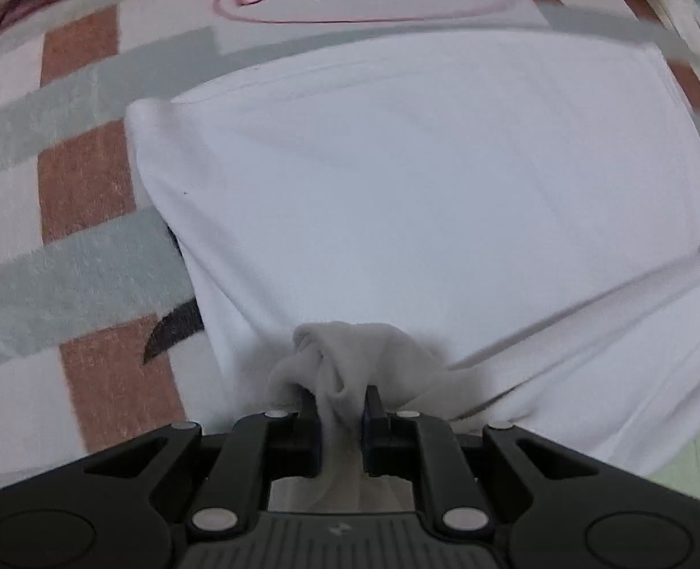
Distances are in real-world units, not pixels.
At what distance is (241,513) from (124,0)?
13.96 inches

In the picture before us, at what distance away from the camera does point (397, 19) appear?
271mm

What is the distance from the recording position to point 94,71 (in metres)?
0.233

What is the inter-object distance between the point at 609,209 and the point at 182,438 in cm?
30.3

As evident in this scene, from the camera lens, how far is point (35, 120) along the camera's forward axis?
0.221 metres

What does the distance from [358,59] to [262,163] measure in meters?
0.099

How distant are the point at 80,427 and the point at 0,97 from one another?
250 millimetres

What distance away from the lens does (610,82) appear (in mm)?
296

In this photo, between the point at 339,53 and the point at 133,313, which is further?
the point at 339,53

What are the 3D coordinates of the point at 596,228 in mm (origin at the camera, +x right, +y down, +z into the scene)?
(172, -40, 264)

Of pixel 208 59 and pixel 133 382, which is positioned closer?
pixel 133 382

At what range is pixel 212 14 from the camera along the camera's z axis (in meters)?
0.254

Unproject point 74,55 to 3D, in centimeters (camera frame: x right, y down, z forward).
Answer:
(-19.8, -16.9, 23.2)

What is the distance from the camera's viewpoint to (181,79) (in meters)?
0.240

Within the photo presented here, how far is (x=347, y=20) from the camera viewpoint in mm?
266

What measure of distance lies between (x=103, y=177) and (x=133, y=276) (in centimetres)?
6.7

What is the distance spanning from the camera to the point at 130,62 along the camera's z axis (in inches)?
9.38

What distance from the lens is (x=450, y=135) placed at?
25.5cm

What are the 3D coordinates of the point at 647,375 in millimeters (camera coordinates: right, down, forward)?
(184, 54, 215)

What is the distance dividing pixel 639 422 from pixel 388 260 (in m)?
0.184
